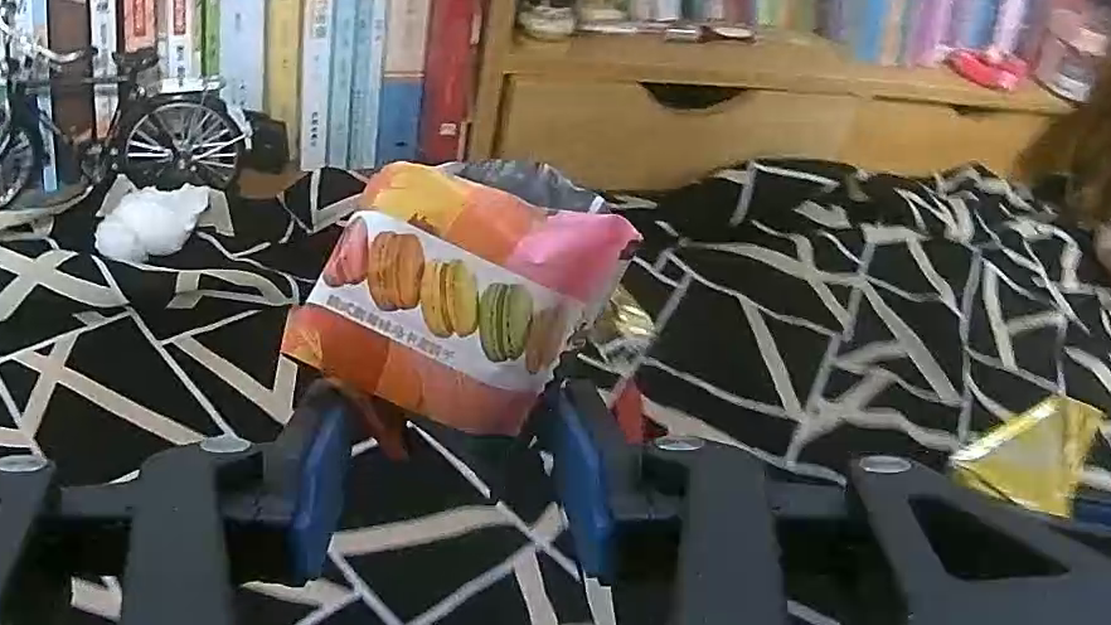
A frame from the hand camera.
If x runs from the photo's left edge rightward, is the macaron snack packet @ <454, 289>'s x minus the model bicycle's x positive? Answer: yes
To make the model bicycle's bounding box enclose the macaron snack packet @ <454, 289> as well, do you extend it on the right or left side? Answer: right
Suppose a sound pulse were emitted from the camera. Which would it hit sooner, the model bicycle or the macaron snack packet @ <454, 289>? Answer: the macaron snack packet
